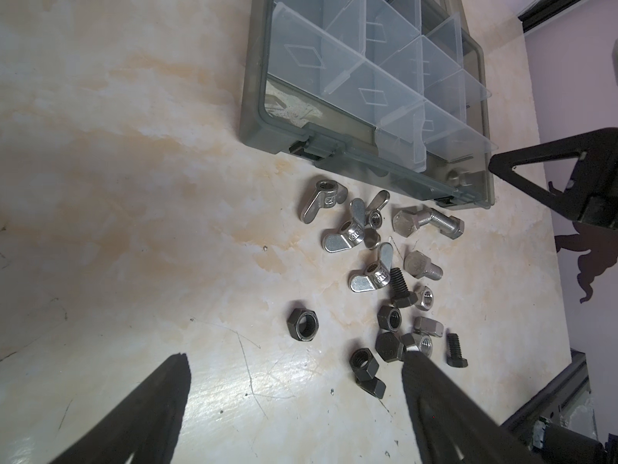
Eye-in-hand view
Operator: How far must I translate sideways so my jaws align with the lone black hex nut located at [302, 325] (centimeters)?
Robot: 0.8 centimeters right
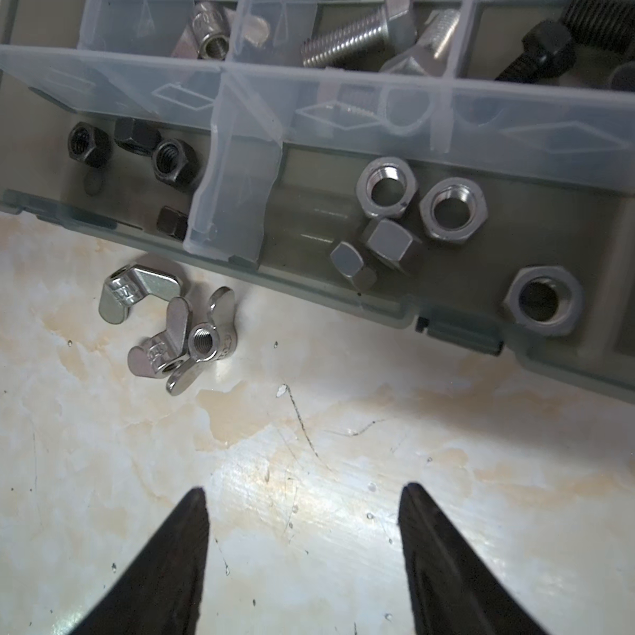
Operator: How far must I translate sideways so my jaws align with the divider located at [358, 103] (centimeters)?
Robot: 1.6 centimeters right
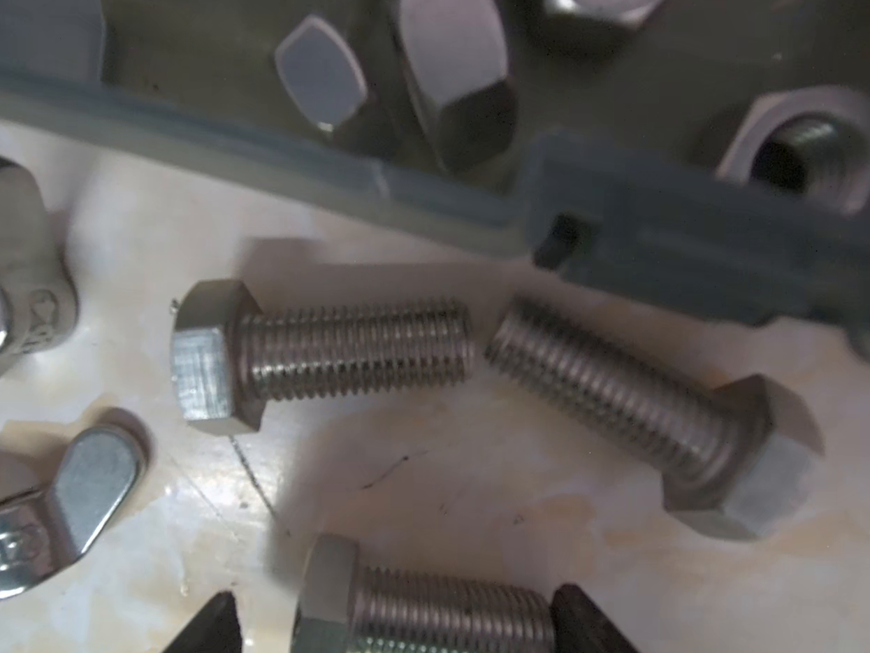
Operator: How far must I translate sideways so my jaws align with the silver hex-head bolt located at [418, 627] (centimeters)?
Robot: 0.3 centimeters right
